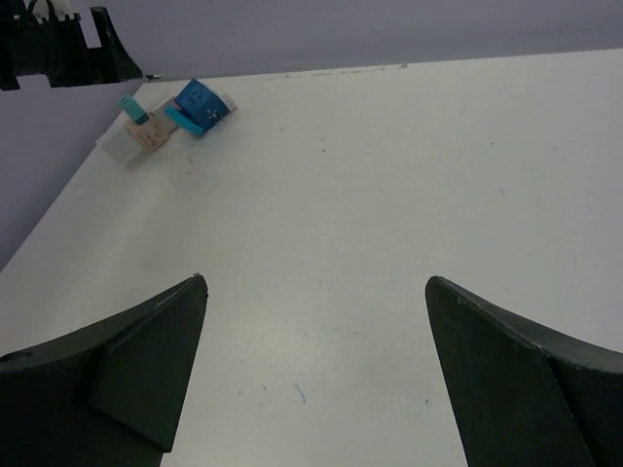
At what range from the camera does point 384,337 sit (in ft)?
1.39

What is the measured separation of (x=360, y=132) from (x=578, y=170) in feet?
0.99

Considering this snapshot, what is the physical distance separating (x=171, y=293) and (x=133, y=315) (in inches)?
0.83

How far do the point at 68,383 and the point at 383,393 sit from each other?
36.9 cm

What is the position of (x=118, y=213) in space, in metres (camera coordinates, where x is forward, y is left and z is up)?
(0.693, 0.366, 0.047)

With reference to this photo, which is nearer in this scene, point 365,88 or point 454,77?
point 454,77

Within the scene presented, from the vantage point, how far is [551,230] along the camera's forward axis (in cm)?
42.8

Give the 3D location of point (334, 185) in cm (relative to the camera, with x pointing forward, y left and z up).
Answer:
(56.4, -2.2, 8.0)

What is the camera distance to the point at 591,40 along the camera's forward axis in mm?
567

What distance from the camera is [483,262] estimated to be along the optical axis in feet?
1.42

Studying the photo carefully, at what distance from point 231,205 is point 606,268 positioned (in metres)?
0.50

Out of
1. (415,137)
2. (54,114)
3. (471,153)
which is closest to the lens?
(471,153)

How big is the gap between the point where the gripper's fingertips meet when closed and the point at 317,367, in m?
0.31

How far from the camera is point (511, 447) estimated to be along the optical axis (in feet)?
0.28

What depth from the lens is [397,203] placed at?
0.51 meters

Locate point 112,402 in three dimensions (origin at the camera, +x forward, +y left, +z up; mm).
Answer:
(83, 45, -36)

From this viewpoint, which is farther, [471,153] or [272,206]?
[272,206]

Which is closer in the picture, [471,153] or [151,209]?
[471,153]

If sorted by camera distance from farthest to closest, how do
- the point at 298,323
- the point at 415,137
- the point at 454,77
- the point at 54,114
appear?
the point at 54,114 > the point at 454,77 > the point at 415,137 > the point at 298,323

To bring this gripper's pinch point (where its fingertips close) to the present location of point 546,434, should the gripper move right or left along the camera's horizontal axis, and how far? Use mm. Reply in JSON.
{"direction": "right", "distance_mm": 44}

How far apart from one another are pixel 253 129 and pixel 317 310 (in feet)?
1.26

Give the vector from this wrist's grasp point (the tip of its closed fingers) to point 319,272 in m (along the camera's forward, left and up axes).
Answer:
(0.345, -0.002, -0.025)

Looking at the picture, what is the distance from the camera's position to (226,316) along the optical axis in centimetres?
50.4

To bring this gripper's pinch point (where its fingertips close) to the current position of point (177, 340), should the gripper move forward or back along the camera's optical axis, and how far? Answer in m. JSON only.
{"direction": "back", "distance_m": 0.029}

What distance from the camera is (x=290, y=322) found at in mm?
470

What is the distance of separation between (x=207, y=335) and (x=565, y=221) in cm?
45.2

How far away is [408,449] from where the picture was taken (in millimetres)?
362
